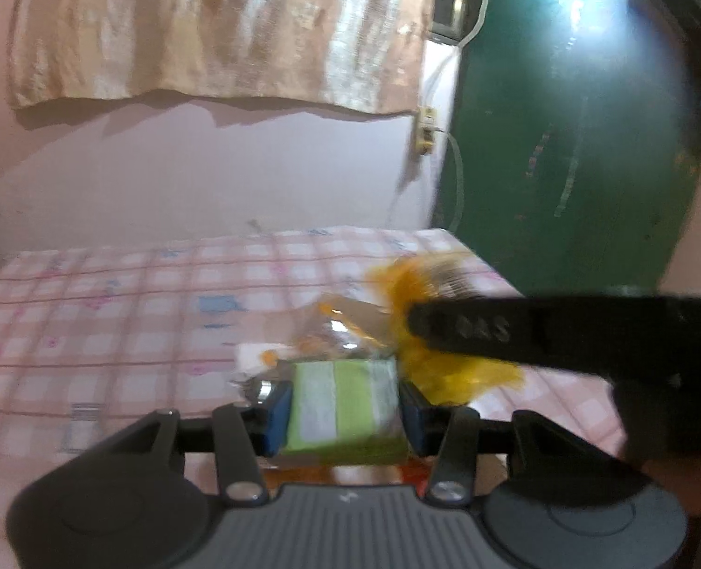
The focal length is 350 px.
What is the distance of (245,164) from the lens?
0.918m

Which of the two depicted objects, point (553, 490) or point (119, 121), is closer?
point (553, 490)

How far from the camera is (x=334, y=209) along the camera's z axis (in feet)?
3.589

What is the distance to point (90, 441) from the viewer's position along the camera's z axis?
0.660ft

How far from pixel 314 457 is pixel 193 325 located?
286 mm

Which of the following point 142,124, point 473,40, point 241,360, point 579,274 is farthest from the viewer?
point 473,40

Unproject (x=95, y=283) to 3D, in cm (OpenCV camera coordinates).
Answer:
(-34.8, -0.7, 38.2)

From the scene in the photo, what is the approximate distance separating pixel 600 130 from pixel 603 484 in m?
0.773

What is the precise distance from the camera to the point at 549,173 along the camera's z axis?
0.685 m

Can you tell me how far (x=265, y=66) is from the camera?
2.481 feet

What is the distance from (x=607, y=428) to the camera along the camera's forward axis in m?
0.274

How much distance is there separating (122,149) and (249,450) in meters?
0.997

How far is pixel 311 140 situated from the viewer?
37.33 inches

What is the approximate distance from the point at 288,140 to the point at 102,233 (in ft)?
2.038

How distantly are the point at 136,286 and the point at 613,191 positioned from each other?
86.3 cm

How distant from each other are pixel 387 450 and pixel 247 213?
98.2cm

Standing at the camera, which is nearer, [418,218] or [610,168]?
[610,168]

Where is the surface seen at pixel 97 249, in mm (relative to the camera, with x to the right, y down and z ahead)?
(-415, -65, 457)

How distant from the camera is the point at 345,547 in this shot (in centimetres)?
4.3

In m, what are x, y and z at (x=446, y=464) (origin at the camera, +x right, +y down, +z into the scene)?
(0.021, 0.039, 0.066)

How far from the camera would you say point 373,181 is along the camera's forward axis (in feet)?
3.573

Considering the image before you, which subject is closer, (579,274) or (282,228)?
(579,274)

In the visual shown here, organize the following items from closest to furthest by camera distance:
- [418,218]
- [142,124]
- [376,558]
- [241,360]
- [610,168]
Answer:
[376,558] < [241,360] < [610,168] < [142,124] < [418,218]
